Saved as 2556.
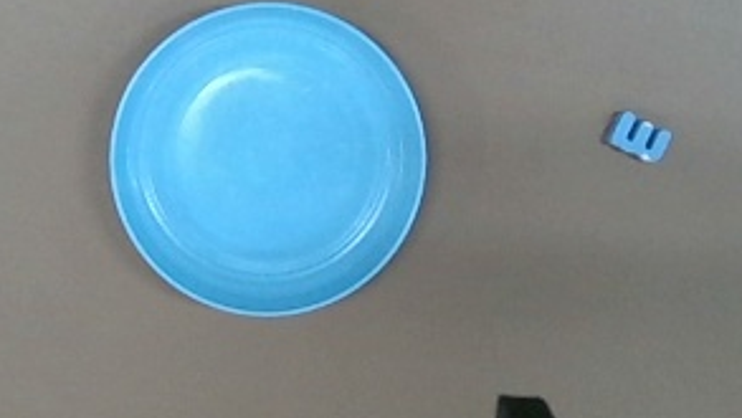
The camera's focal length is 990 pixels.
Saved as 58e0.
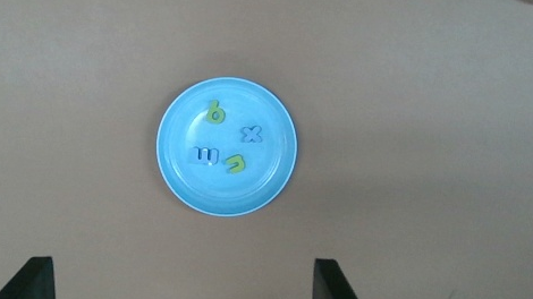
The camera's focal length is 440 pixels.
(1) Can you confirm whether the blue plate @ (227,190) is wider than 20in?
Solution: no
